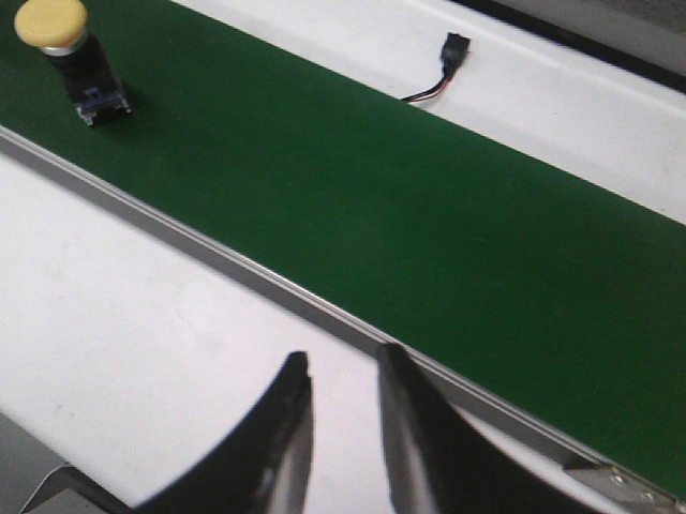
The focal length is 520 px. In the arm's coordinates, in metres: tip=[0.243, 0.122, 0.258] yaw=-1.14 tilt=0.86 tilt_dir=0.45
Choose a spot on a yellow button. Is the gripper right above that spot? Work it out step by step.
Yellow button: at (44, 21)
Going straight down, the gripper lands at: (361, 481)
Gap right in the image ~ -0.144 m
Gap up in the image ~ 0.196 m
Image right, in the arm's axes = (cos(yaw), sin(yaw)) = (cos(-1.14), sin(-1.14)) = (0.418, -0.909)
Image up, in the arm's axes = (-sin(yaw), cos(yaw)) = (0.909, 0.418)
Move = gap right * image right + gap up * image up = -0.144 * (0.418, -0.909) + 0.196 * (0.909, 0.418) = (0.118, 0.213) m
New position = tip + move = (0.243, 0.122) + (0.118, 0.213) = (0.361, 0.335) m
Distance to move = sqrt(0.118**2 + 0.213**2) = 0.244 m
Lined up (within 0.02 m)? 0.244 >= 0.02, so no
